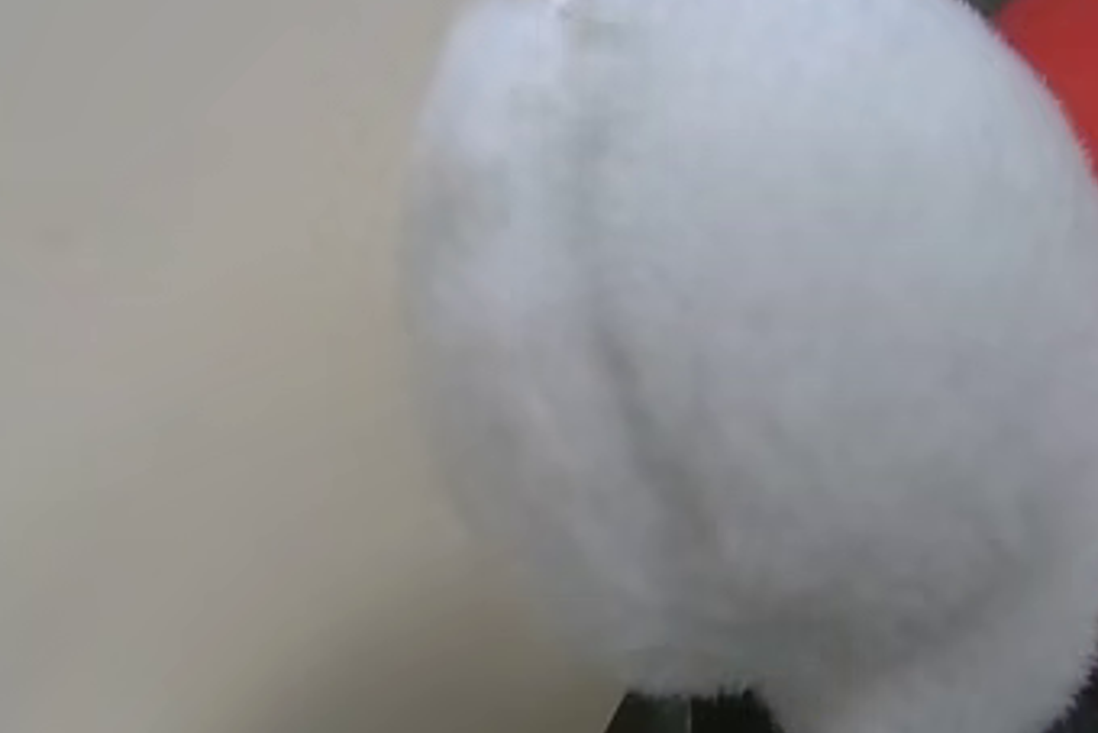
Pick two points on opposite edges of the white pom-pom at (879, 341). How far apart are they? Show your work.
True size ≈ 3.6 cm
Opposite edges: (546, 608), (1089, 174)
Apparent size = √((1089 − 546)² + (608 − 174)²) = 695 px
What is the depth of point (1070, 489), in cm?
6.3
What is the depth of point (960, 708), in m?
0.064
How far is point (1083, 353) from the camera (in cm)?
6.2
